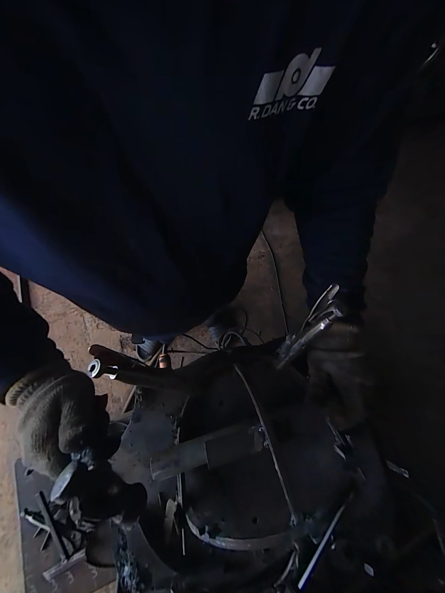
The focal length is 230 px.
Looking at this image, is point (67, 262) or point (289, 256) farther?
point (289, 256)

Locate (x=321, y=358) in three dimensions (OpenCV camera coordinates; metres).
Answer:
(0.148, 0.093, 0.350)

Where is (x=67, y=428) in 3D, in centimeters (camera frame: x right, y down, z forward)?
(-14.1, 12.0, 21.2)

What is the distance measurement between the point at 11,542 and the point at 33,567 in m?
0.698

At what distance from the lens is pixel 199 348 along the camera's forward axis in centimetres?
119.1

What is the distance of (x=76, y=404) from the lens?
22.9cm

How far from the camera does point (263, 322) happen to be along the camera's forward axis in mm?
1253

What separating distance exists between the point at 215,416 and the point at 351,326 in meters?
0.245

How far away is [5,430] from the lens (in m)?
1.055

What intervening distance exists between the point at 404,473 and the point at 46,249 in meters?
0.529

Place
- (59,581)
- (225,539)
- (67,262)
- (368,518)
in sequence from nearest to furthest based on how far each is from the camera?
1. (67,262)
2. (225,539)
3. (368,518)
4. (59,581)

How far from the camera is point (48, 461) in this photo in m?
0.208

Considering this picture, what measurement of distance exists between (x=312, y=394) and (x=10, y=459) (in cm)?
135.4

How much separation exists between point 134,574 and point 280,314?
108.7cm

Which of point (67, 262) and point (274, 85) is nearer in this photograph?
point (274, 85)

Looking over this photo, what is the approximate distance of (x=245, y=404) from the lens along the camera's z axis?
365 mm

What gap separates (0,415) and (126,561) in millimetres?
1172

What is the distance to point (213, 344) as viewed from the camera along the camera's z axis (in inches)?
47.39

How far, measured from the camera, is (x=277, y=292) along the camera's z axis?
1.308 meters

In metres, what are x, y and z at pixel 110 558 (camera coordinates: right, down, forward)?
(-0.251, 0.589, 0.523)

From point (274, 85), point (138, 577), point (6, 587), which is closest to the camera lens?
point (274, 85)

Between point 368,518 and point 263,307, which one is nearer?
point 368,518

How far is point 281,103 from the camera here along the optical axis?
0.482 feet
